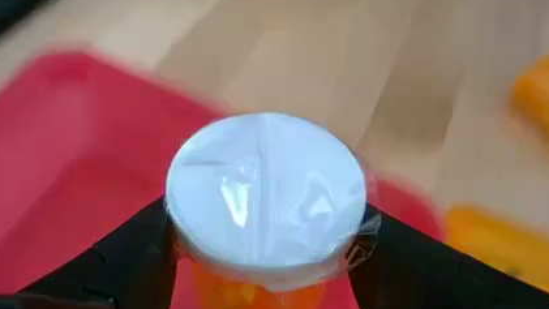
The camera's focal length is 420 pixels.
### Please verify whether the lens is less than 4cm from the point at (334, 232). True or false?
false

